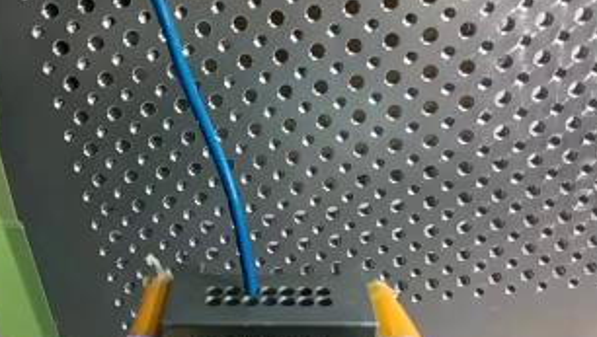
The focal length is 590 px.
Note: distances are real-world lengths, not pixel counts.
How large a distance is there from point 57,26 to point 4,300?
0.195 metres

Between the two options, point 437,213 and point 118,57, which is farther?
point 437,213

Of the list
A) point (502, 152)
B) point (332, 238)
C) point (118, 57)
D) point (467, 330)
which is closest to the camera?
point (118, 57)

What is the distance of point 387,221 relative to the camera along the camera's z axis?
1.221 ft

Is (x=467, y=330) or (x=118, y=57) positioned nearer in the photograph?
(x=118, y=57)

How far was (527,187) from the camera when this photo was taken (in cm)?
36.6

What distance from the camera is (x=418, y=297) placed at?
39.6cm

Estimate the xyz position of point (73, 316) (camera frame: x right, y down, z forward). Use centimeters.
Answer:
(-15.7, 10.3, 39.5)

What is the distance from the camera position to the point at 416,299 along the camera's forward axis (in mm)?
397

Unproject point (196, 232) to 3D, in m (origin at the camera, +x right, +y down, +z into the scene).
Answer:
(-0.066, 0.041, 0.371)

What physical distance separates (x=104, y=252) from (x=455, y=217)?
0.744 ft

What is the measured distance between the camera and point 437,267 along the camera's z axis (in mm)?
385

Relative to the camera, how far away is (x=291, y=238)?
0.374 metres

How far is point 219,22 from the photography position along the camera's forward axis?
0.322m

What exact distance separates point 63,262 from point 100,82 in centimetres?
12.6

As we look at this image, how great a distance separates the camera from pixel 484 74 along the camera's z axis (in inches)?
13.29

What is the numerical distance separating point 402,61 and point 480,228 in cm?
11.9
